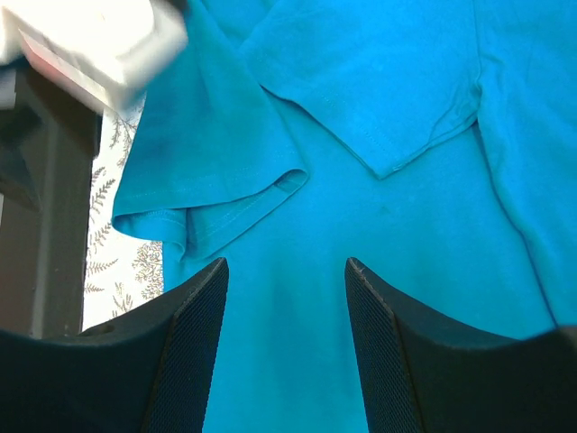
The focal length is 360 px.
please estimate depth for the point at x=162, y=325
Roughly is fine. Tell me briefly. About 80 mm from the camera.
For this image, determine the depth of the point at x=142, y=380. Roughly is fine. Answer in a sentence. The depth is 66 mm.
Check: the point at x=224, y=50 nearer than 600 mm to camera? Yes
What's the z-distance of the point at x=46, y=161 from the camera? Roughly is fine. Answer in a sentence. That's 353 mm.
